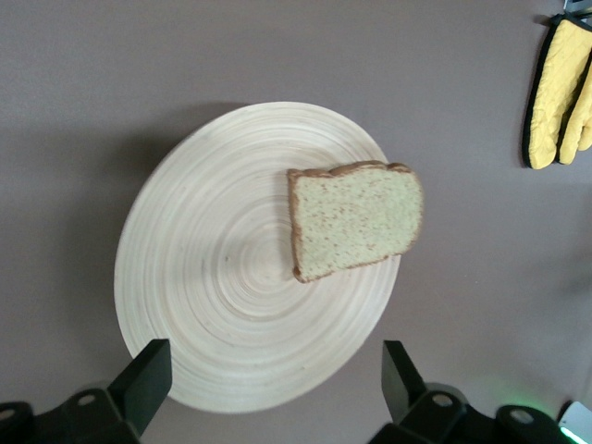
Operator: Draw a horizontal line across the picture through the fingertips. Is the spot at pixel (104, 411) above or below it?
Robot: below
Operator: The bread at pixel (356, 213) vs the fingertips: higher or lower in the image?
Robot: higher
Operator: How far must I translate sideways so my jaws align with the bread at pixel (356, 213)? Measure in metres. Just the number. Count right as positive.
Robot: +0.068
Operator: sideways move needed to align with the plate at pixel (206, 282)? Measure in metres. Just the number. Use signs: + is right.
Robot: -0.075
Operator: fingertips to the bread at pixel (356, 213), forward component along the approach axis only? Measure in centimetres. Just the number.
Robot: 20.6
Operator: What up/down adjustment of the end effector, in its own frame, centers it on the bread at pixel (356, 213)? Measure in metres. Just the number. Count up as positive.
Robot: +0.057
